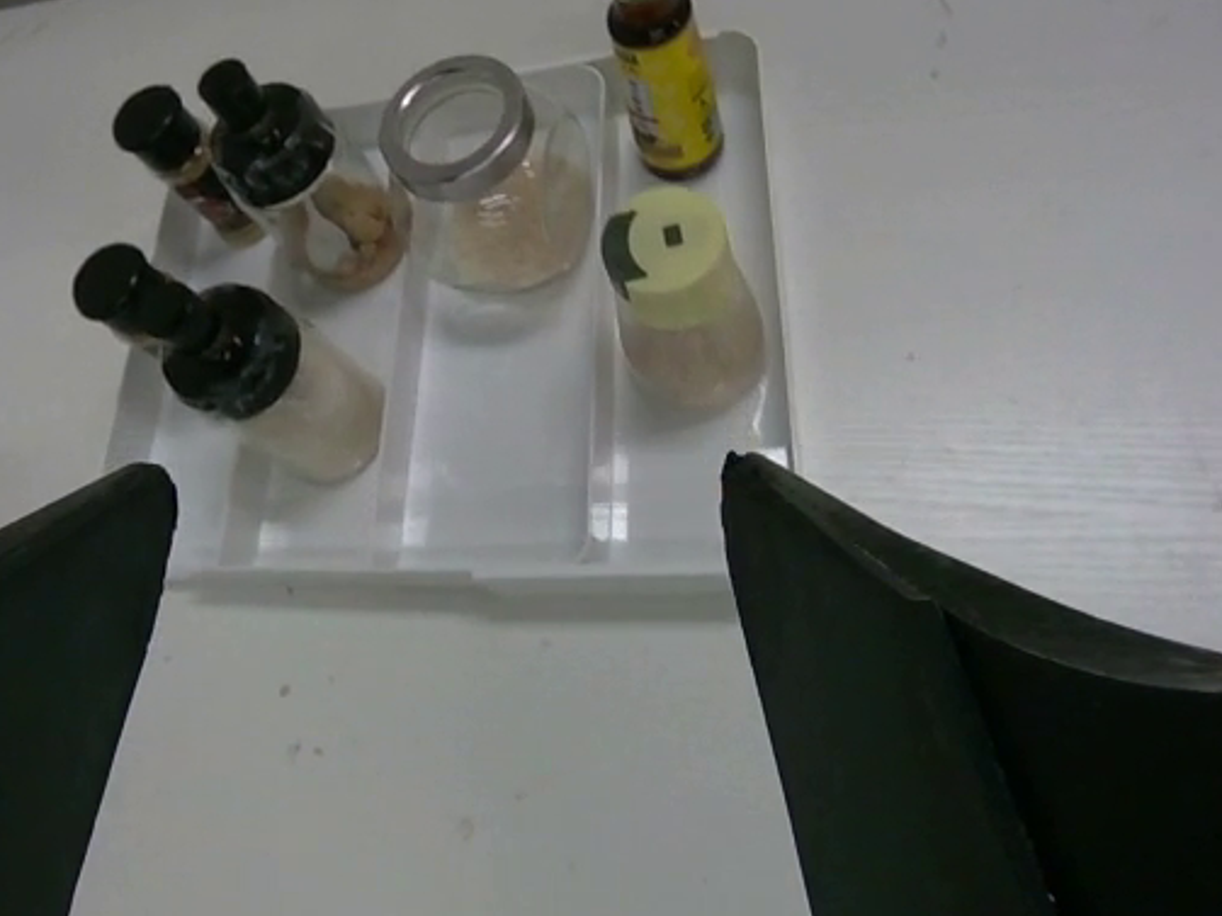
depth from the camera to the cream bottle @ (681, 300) About 35.7 cm.
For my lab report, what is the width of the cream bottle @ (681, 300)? About 5.2 cm.
